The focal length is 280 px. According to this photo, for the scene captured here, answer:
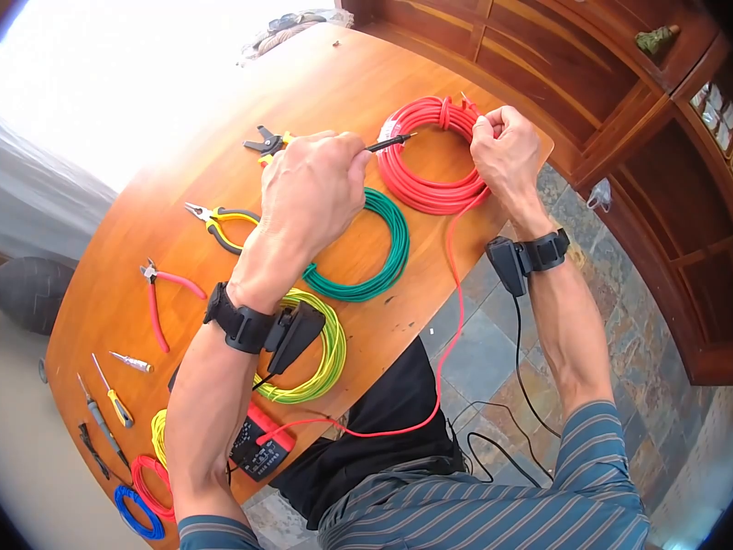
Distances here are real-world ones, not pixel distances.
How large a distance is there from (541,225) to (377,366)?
0.794 ft

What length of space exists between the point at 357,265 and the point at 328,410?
182 mm

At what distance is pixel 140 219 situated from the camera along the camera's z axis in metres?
0.376

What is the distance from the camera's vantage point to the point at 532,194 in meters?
0.251

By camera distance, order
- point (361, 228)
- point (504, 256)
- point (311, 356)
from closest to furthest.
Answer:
point (504, 256) < point (311, 356) < point (361, 228)

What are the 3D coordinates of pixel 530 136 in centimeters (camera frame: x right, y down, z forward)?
(17.6, -14.8, 23.7)

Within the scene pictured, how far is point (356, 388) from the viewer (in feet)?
1.027

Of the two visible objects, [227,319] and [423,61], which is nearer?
[227,319]

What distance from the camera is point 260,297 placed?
0.647ft

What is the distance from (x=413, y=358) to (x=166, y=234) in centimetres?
52.2

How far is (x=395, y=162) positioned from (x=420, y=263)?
0.130 m

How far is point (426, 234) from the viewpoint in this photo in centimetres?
34.3

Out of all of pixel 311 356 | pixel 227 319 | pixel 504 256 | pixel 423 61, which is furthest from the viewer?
pixel 423 61

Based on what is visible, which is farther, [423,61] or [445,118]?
[423,61]

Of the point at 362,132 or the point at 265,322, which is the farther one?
the point at 362,132

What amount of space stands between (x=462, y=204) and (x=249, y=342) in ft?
0.909

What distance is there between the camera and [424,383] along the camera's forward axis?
1.769ft

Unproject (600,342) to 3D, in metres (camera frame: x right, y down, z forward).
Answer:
(0.261, 0.076, 0.225)

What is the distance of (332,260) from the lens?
1.138ft

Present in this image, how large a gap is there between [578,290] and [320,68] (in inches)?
21.49

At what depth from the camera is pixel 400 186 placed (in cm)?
33.5

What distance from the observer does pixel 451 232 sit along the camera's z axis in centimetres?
33.0

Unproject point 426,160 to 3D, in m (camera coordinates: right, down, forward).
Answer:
(0.085, -0.160, 0.366)
